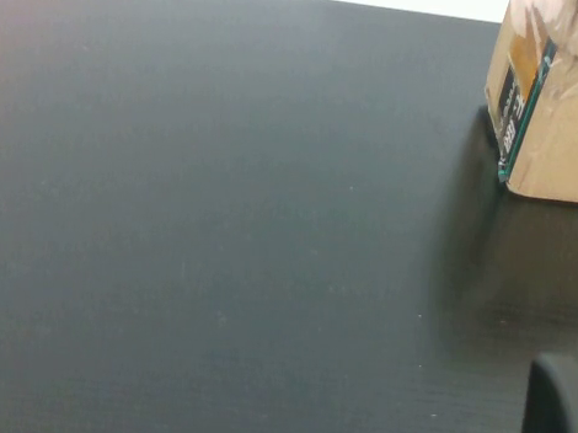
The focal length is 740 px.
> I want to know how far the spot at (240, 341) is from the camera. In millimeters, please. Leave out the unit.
286
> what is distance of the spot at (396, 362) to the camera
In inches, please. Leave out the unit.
11.3
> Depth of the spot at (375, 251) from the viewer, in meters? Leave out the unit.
0.337
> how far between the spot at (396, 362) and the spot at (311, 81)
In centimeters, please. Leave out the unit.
22.1
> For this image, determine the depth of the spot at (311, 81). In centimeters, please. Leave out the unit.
45.6
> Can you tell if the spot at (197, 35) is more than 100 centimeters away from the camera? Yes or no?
no
